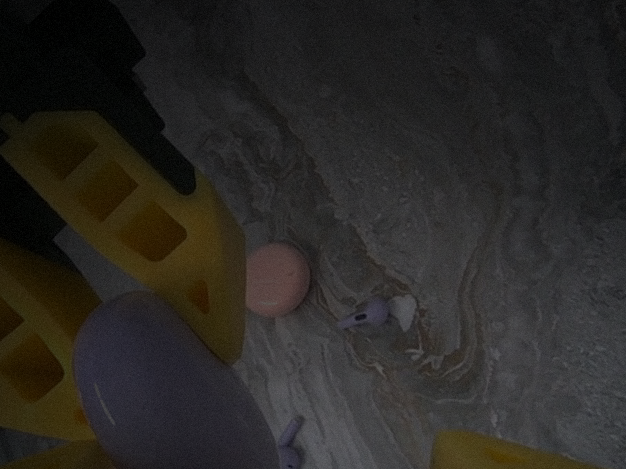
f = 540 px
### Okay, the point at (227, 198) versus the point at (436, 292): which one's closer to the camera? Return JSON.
{"answer": "point at (436, 292)"}

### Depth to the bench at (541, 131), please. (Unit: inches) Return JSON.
{"answer_in": 13.1}

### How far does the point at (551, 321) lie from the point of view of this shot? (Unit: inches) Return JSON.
{"answer_in": 11.5}

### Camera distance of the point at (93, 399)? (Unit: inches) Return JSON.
{"answer_in": 3.4}

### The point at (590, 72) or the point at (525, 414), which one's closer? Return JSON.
{"answer": "point at (525, 414)"}

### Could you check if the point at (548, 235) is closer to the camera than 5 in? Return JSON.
{"answer": false}

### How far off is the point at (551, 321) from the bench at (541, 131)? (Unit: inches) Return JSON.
{"answer_in": 4.5}

